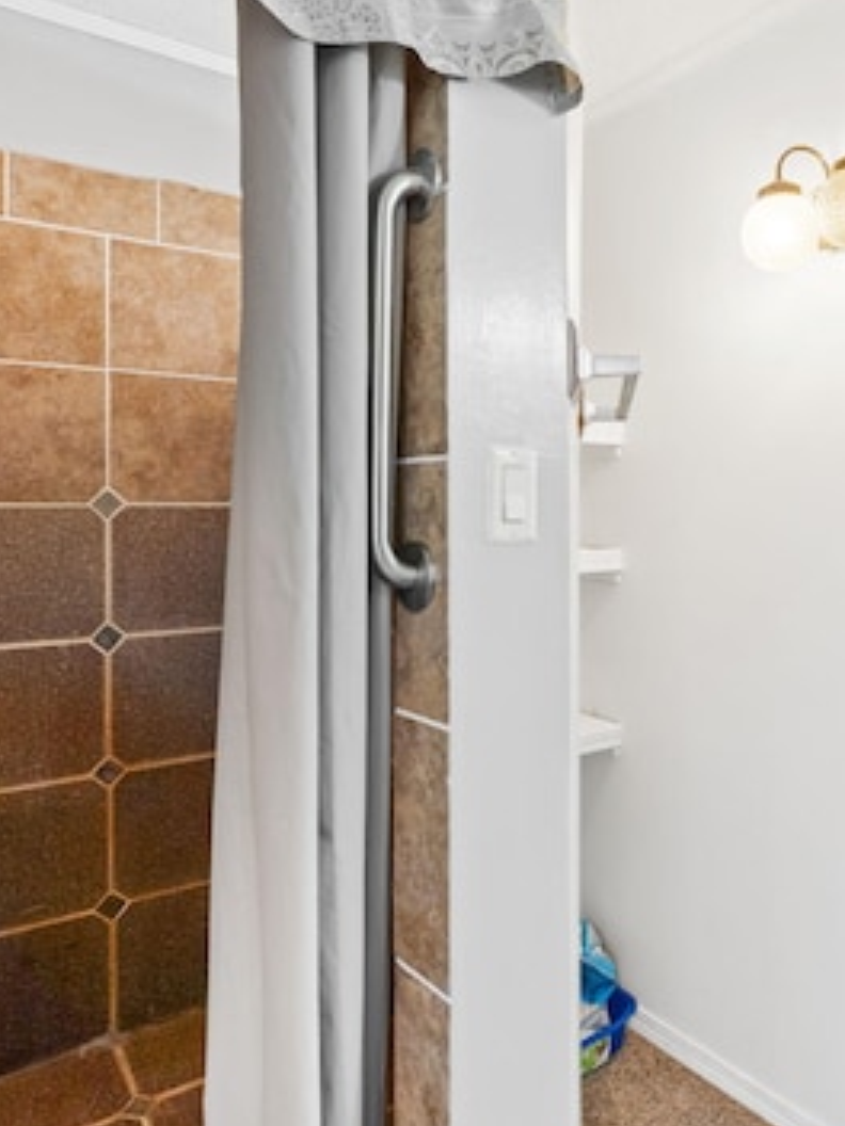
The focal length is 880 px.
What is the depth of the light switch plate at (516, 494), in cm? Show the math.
Edge pixels: (513, 446), (513, 543)
True size ≈ 11.7 cm
Size in the image = 543 - 446 = 97 px
Depth = focal length × true size / size in the image = 880 × 11.7 / 97 = 106.1 cm
